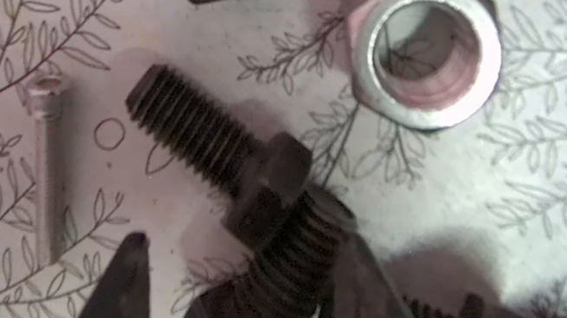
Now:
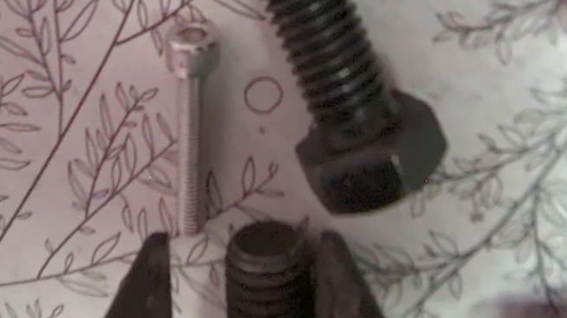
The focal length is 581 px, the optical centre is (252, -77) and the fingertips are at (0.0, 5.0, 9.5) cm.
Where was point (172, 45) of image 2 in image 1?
[30, 92]
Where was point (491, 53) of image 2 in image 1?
[279, 86]
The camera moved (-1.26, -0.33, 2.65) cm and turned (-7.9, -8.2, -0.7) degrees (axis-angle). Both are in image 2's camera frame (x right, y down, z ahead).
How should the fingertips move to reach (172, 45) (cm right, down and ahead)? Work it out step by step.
In image 1: (30, 92)
Lens distortion: small
Without the rotation = (30, 92) rotated by (7.9, 8.2, 0.7) degrees = (124, 1)
Shift in x = 124 - 172 = -48 px
Pixels from centre = 124 - 252 = -128 px
Depth = (focal length × move right - pixels from centre × move ahead) / shift = (581 × (-1.26) - (-128) × 2.65) / (-48) = (-732.06 - (-339.2)) / (-48) = -392.86 / (-48) = 8.2 cm
Right of the camera = (x - centre x) × depth / focal length = (172 - 252) × 8.2 / 581 = -1.1 cm
Down from the camera = (y - centre y) × depth / focal length = (45 - (-77)) × 8.2 / 581 = 1.7 cm
From the fingertips = (right, down, depth) - fingertips = (-1.1, 1.7, 8.2) - (0.0, 5.0, 9.5) = (-1.1, -3.3, -1.3) cm
Is that point where the fingertips would close? no
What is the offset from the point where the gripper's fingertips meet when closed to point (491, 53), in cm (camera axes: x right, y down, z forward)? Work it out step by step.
In image 1: (279, 86)
Lens distortion: small
Without the rotation = (279, 86) rotated by (7.9, 8.2, 0.7) degrees = (360, 5)
Shift in x = 360 - 491 = -131 px
Pixels from centre = 360 - 252 = 108 px
Depth = (focal length × move right - pixels from centre × move ahead) / shift = (581 × (-1.26) - 108 × 2.65) / (-131) = (-732.06 - 286.2) / (-131) = -1018.26 / (-131) = 7.8 cm
Right of the camera = (x - centre x) × depth / focal length = (491 - 252) × 7.8 / 581 = 3.2 cm
Down from the camera = (y - centre y) × depth / focal length = (53 - (-77)) × 7.8 / 581 = 1.7 cm
From the fingertips = (right, down, depth) - fingertips = (3.2, 1.7, 7.8) - (0.0, 5.0, 9.5) = (3.2, -3.3, -1.7) cm
Is that point where the fingertips would close? no
